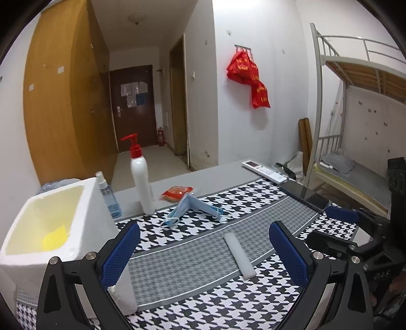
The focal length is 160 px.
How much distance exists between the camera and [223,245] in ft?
0.944

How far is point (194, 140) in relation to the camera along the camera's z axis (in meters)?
1.998

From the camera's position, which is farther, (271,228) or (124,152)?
(124,152)

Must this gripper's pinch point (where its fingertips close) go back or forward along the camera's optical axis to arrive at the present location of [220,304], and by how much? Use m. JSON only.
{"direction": "forward", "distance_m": 0.048}

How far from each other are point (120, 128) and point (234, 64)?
10.188 feet

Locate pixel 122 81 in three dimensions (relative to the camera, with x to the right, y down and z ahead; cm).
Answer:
(-190.4, -218.4, 275.9)

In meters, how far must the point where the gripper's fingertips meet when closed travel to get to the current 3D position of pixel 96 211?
0.156

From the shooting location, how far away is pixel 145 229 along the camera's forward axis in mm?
330

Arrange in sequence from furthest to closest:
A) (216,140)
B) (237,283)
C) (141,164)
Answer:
(216,140) > (141,164) > (237,283)

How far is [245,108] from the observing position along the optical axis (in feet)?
4.634

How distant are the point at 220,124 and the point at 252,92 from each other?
489 millimetres

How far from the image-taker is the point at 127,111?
313.3cm

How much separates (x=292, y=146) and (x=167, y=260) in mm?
2276

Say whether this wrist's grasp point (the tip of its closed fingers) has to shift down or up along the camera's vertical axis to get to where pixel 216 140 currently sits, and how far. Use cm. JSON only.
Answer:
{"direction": "up", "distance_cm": 38.4}

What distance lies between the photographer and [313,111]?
70.20 inches

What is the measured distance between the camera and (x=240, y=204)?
15.86 inches

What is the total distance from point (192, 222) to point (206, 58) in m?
1.530

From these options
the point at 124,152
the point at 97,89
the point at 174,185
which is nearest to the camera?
the point at 174,185

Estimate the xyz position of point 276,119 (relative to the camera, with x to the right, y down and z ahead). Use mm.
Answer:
(863, -682, 1647)

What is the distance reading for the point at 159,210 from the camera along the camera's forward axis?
1.288 feet

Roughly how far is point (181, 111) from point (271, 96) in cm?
164.9

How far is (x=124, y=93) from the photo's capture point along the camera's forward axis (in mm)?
2914

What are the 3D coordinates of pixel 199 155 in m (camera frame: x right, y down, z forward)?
(-0.059, -0.268, 1.954)

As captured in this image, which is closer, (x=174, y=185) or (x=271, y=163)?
(x=174, y=185)

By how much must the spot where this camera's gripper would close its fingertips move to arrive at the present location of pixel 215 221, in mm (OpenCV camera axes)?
(26, 69, 222)

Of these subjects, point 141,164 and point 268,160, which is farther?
point 268,160

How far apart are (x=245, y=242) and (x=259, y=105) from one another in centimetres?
144.3
